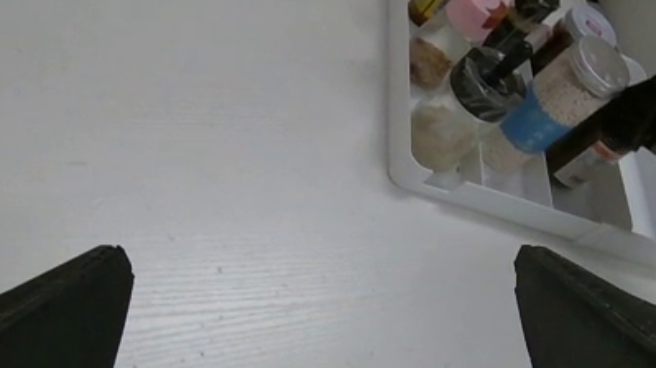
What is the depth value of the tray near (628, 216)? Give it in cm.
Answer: 66.8 centimeters.
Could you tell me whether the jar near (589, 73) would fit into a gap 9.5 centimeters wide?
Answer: Yes.
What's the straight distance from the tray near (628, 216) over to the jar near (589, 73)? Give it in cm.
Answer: 21.3 centimeters.
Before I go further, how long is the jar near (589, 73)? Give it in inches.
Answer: 5.9 inches.
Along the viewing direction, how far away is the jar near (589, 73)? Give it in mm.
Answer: 523 millimeters.
